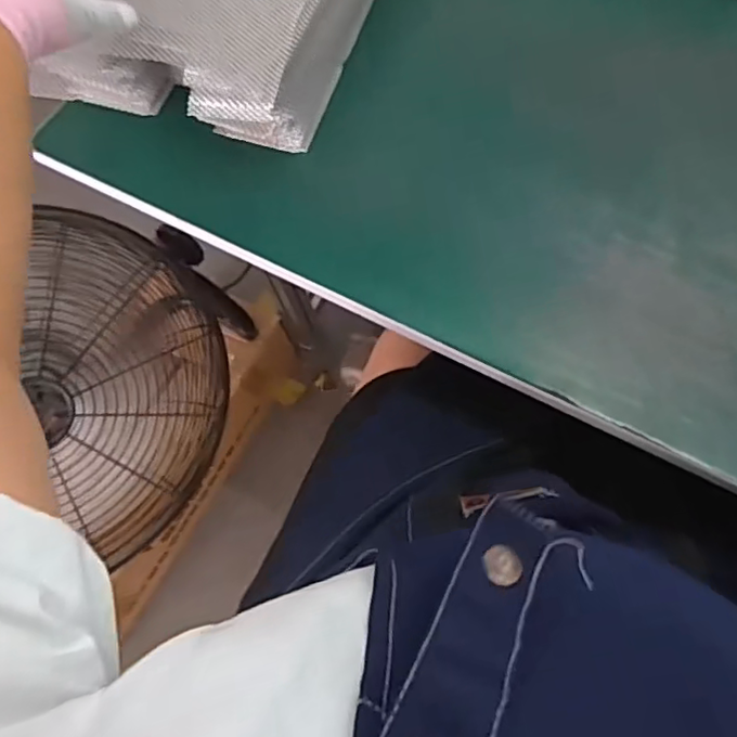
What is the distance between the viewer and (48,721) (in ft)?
0.554

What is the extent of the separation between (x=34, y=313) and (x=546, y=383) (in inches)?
22.55

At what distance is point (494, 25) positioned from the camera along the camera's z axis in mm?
562

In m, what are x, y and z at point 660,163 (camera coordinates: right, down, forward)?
(0.252, -0.179, 0.503)

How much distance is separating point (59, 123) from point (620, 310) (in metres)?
0.485

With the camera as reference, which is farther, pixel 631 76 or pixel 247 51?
pixel 631 76

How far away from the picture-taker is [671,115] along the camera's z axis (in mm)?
511

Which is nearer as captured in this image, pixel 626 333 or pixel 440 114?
pixel 626 333

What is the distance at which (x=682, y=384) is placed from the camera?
1.491 ft

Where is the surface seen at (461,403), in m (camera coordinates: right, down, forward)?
(0.085, 0.024, 0.576)

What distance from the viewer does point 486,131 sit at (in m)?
0.552

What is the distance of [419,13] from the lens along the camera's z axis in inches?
22.72

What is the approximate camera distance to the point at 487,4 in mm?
569

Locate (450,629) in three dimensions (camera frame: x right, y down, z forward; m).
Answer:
(0.027, 0.077, 0.217)

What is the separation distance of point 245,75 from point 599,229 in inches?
11.83

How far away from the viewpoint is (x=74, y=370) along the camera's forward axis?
30.73 inches

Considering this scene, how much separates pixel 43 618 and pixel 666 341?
16.40 inches

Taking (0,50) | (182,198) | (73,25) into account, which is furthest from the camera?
(182,198)

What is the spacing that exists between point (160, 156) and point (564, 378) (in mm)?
376

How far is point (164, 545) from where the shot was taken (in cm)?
111.2

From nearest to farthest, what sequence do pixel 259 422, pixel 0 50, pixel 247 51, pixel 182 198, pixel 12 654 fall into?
1. pixel 12 654
2. pixel 0 50
3. pixel 247 51
4. pixel 182 198
5. pixel 259 422

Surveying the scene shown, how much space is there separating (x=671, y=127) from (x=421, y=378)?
0.315m

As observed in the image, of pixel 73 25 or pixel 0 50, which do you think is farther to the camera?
pixel 73 25
